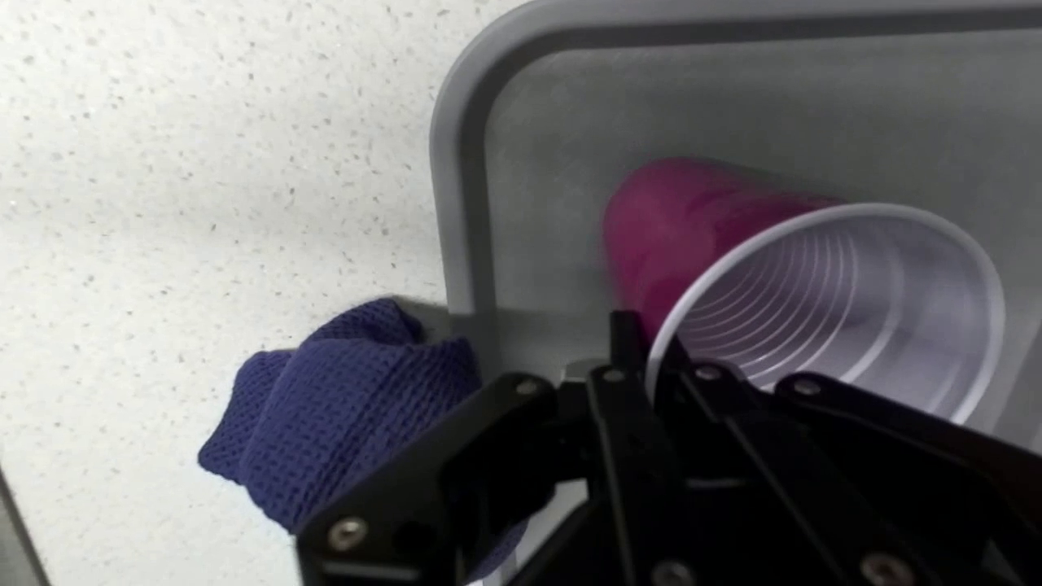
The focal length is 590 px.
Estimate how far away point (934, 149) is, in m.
0.247
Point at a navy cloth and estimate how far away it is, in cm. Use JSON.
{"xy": [334, 401], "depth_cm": 21.3}
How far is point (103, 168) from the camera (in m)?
0.243
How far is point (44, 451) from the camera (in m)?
0.314
